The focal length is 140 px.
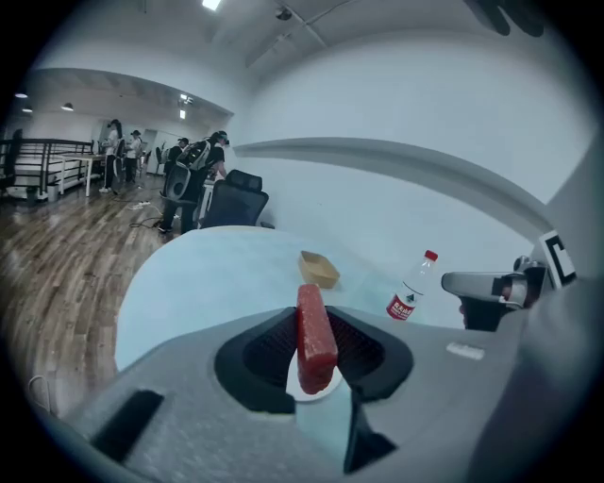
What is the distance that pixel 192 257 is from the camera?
1.060ft

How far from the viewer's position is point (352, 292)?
46.0cm

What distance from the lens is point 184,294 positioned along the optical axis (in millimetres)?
217

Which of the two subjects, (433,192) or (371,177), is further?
(371,177)

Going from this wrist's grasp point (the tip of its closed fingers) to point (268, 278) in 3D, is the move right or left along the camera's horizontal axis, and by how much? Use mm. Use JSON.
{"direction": "left", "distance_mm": 108}

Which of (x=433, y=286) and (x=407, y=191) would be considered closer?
(x=433, y=286)

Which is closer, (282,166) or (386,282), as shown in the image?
(386,282)

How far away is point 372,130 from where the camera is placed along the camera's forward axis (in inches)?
28.45

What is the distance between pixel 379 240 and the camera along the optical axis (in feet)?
2.793

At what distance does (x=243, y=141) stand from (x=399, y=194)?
224.8cm

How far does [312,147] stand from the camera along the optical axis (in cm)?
122.0

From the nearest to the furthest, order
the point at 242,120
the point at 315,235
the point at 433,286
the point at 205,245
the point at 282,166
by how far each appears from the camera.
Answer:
the point at 205,245 < the point at 433,286 < the point at 315,235 < the point at 282,166 < the point at 242,120

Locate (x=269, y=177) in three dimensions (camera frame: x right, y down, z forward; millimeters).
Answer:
(-428, -763, 1623)

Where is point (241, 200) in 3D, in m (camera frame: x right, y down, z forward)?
(-0.598, -0.377, 1.250)

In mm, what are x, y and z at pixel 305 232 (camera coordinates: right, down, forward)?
(6, -69, 1237)

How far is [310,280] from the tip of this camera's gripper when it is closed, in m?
0.303

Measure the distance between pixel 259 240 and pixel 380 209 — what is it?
761 mm

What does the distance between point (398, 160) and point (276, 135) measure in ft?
4.080

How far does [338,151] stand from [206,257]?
118.8 centimetres

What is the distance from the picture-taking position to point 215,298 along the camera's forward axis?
0.246 meters

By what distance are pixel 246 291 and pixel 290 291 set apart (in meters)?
0.112

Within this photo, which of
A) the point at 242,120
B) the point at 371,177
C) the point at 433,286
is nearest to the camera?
the point at 433,286

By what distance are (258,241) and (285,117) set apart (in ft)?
4.973

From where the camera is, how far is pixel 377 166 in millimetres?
860

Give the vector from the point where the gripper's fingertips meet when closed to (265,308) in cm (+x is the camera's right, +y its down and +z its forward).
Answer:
(-9.0, 9.0, 16.9)

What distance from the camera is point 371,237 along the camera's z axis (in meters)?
0.886

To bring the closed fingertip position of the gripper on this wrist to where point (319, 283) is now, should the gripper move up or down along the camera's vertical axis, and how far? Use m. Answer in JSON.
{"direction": "down", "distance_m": 0.074}
